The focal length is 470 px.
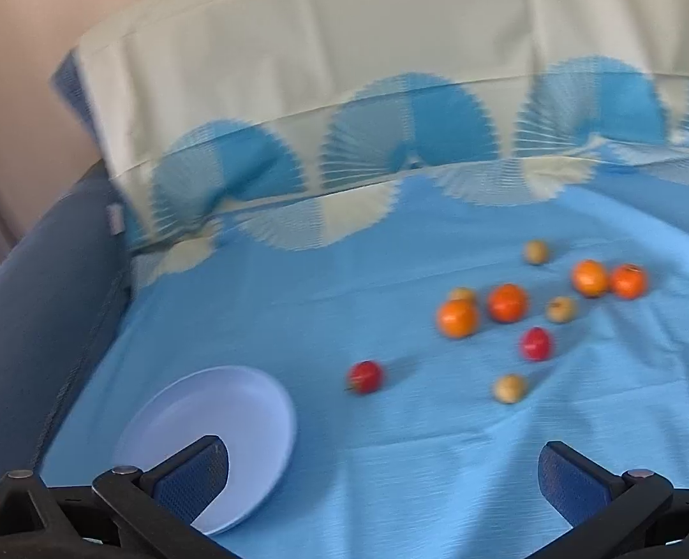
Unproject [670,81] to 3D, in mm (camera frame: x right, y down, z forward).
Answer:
(477, -317, 553)

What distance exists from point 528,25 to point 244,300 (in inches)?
21.46

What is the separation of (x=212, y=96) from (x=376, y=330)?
42.9cm

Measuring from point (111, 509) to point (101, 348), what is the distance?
1.976 ft

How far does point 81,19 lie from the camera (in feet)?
2.306

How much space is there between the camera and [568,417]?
332 mm

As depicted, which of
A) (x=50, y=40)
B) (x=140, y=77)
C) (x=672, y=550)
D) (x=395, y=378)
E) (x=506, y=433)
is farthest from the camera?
(x=50, y=40)

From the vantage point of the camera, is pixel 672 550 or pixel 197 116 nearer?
pixel 672 550

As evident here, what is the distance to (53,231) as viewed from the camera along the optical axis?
63.1cm

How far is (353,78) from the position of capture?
2.081 feet

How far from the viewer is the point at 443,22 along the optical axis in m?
0.592

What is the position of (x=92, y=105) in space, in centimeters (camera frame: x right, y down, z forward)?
(-42.2, -29.9, 68.4)

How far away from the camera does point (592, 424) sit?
322mm

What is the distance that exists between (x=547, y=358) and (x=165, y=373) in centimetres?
40.9

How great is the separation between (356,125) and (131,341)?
1.397 feet

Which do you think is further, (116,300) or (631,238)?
(116,300)

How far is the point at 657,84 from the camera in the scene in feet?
1.820

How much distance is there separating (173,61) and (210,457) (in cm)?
67.6

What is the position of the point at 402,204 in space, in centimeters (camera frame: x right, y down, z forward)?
(7.8, -10.2, 64.2)

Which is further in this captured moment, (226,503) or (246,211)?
(246,211)

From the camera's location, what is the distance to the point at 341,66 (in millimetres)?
628

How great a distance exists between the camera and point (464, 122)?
0.652m

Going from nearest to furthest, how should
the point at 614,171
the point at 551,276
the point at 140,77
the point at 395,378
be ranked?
the point at 395,378, the point at 551,276, the point at 614,171, the point at 140,77
